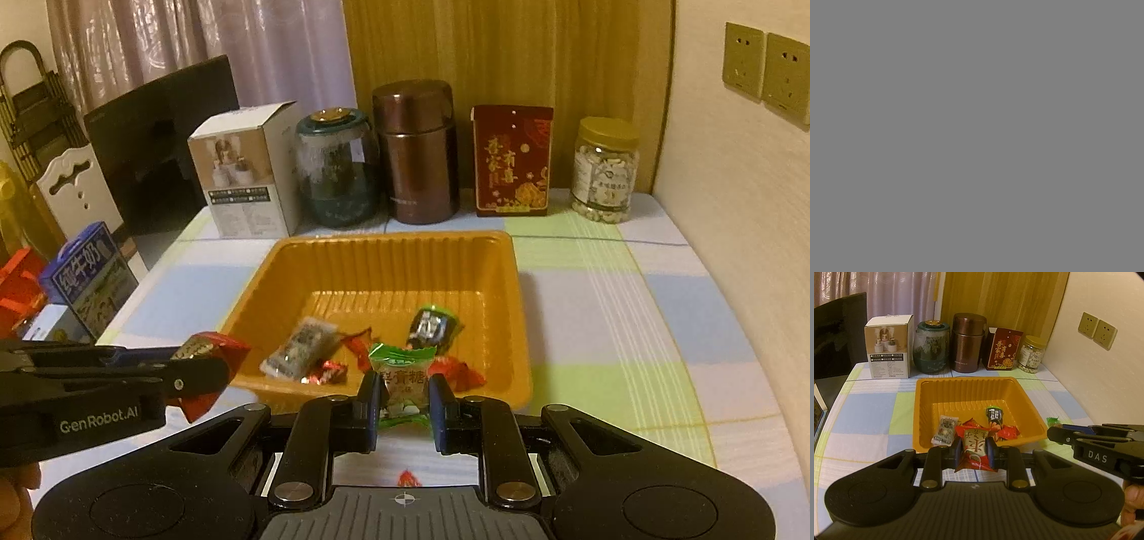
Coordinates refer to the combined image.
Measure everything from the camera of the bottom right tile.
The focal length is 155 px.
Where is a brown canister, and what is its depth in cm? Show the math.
Pixel: (969, 344)
Edge pixels: (950, 341), (982, 345)
Span in the image = sqrt((982 - 950)^2 + (345 - 341)^2) = 32 px
Physical span: about 10.3 cm
Depth = focal length * physical span / span in the image = 155 * 10.3 / 32 = 49.9 cm
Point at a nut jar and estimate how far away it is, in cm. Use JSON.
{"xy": [1031, 355], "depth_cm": 55.8}
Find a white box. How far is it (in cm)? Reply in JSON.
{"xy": [889, 348], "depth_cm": 37.1}
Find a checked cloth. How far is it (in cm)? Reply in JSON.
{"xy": [876, 403], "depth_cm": 35.5}
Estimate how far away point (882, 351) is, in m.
0.37
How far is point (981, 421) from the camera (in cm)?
38.2
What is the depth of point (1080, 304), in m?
0.41
